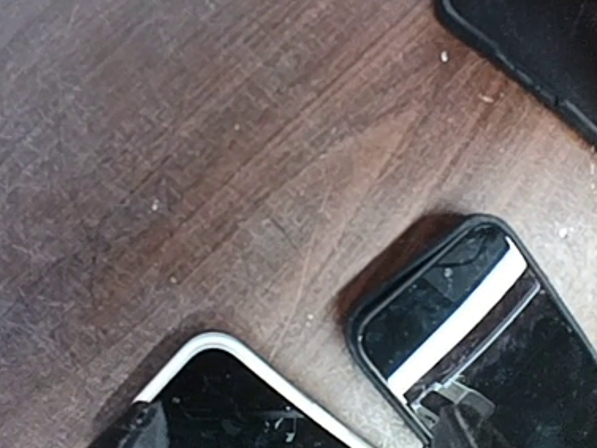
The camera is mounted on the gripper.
Prompt: If the gripper moves 100 mm straight forward, do its fingertips overshoot the position level with the black phone case @ (547, 34)? (Y/N)
Response: N

Prompt: Tell me if the black phone case @ (547, 34) is on the left or right side of the fingertips as seen in the image.
Response: Right

